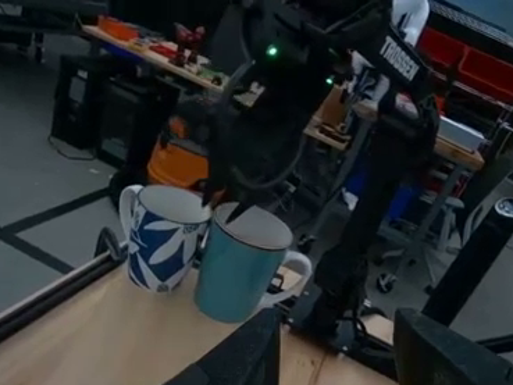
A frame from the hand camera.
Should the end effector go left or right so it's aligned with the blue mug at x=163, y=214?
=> left
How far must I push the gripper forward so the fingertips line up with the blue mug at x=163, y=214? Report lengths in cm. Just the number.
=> 38.0
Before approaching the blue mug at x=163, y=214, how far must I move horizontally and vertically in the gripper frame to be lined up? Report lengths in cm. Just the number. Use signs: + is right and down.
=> (-16.4, 7.2)
